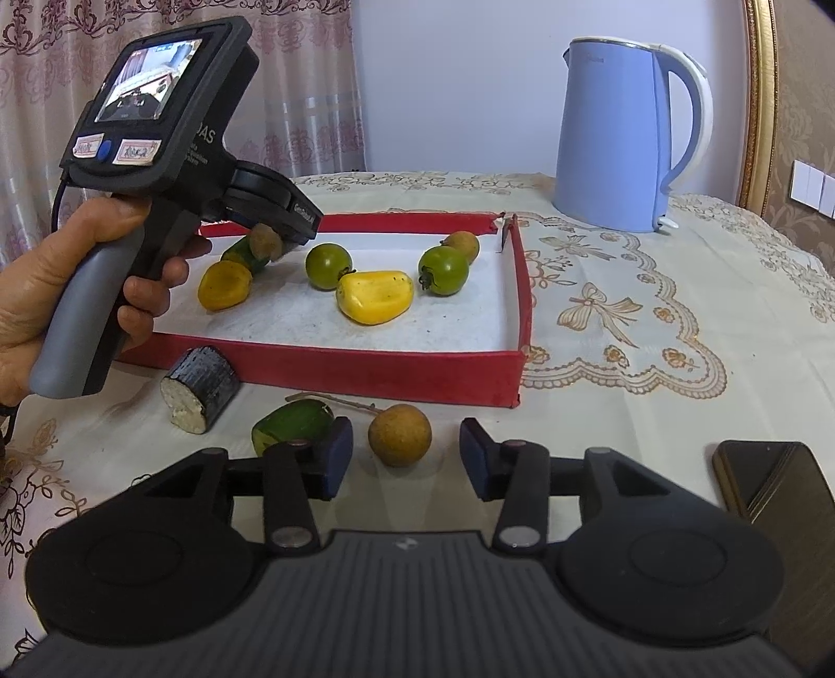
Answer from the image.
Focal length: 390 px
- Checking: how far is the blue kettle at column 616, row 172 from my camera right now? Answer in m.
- ~0.366 metres
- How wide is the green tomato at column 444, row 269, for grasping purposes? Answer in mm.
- ~34 millimetres
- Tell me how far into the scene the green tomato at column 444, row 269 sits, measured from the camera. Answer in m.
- ~0.257 metres
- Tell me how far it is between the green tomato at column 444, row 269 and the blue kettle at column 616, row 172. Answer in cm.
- ~27.4 centimetres
